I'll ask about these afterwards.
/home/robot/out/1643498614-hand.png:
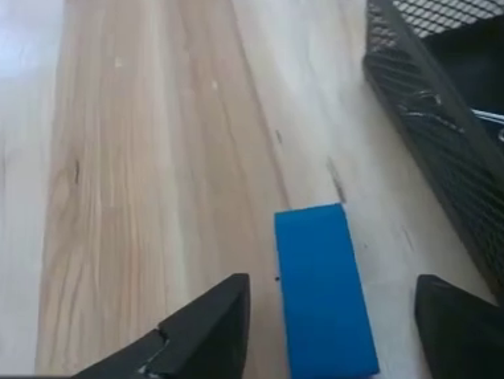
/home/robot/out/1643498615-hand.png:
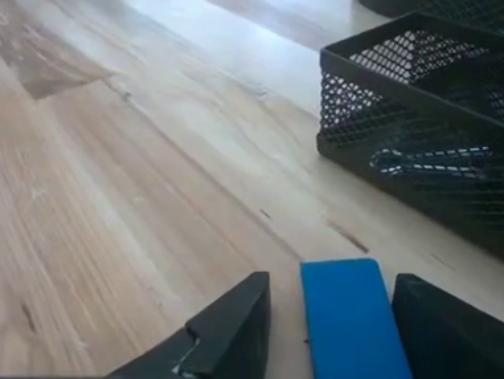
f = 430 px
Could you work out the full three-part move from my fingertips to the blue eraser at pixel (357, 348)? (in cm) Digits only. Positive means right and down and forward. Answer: [0.4, 0.3, -1.9]
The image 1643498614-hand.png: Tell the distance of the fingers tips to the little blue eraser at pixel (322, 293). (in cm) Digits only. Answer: 0.3
